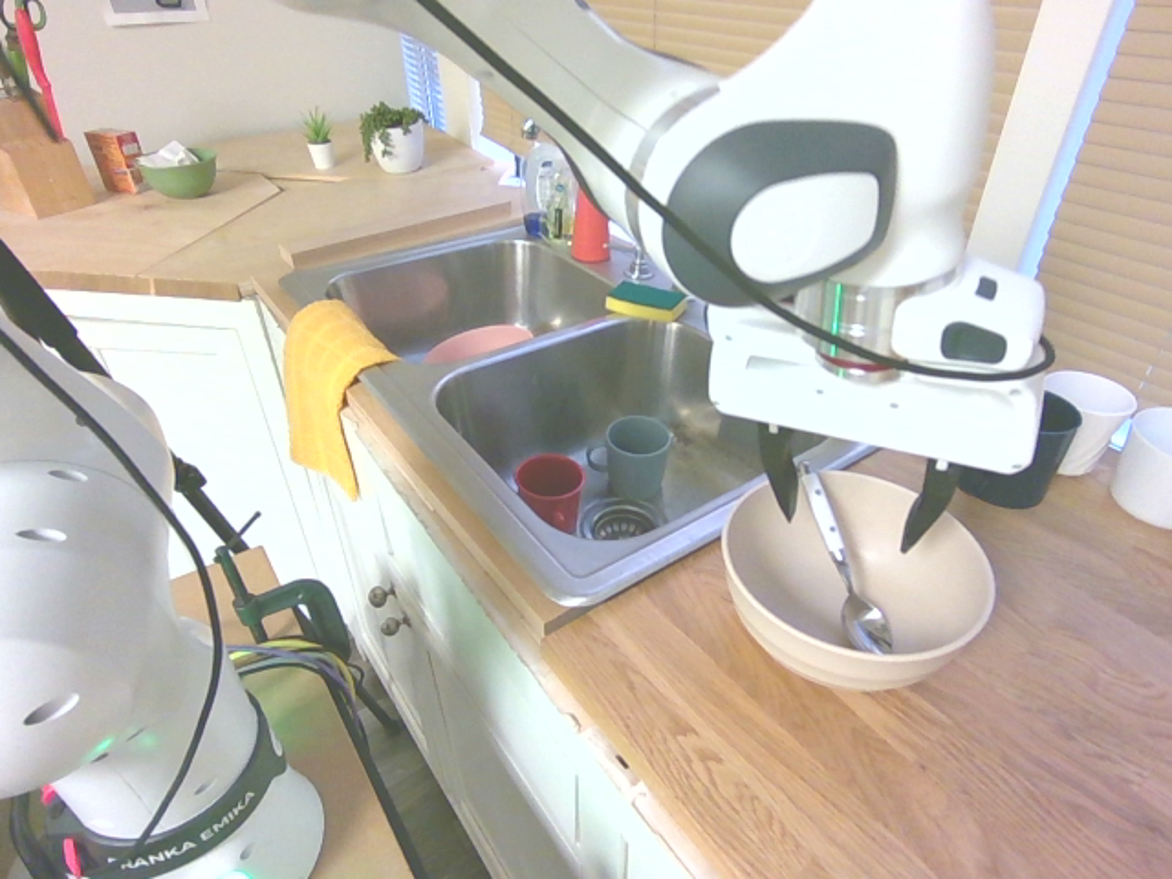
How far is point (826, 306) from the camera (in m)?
0.39
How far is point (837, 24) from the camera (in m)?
0.30
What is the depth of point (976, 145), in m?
0.33
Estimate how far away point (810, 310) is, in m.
0.40
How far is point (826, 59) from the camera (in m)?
0.30
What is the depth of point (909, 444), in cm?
43.7
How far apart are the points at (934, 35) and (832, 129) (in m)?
0.06
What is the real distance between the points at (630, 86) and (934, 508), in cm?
31.5
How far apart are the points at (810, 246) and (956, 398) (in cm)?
15.3
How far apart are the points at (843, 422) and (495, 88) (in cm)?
28.0
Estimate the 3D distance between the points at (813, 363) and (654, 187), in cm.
17.8
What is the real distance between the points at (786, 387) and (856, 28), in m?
0.21
